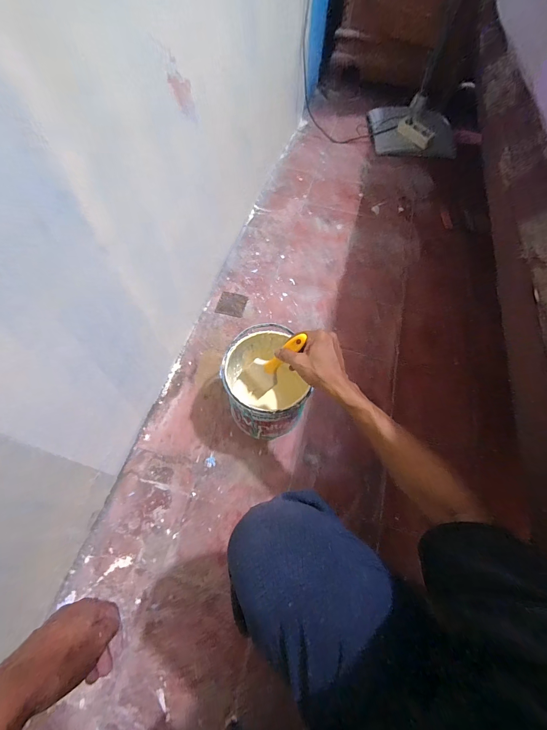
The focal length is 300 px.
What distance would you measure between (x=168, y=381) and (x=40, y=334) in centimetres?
38.0

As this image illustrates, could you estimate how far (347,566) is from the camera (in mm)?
306

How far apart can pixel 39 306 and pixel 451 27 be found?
1.631 metres

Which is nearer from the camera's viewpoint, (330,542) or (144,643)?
(330,542)

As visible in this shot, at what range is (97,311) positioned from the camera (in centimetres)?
47.9

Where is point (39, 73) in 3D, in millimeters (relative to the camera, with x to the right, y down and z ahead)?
(-237, -295, 309)

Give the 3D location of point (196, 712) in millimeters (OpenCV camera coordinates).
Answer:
(-124, 557, 489)

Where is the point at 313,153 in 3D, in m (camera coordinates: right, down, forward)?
(0.165, -0.874, 1.261)

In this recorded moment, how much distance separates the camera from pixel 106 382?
0.550 m

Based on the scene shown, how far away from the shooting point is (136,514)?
62.3 centimetres

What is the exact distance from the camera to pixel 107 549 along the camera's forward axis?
0.590 metres

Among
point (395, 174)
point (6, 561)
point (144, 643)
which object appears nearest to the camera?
point (6, 561)

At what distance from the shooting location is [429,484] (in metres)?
0.383

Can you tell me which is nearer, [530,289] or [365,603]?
[365,603]

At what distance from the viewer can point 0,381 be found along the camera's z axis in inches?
14.05

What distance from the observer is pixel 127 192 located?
46.6cm

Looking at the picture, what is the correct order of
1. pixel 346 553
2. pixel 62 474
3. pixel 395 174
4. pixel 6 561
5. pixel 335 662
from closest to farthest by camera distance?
pixel 335 662, pixel 346 553, pixel 6 561, pixel 62 474, pixel 395 174

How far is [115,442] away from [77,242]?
38.6 centimetres

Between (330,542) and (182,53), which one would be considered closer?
(330,542)

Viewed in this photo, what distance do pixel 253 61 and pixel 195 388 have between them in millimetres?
870

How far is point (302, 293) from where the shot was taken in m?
0.931

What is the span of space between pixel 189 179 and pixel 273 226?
0.455m

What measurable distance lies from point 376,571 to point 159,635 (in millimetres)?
455
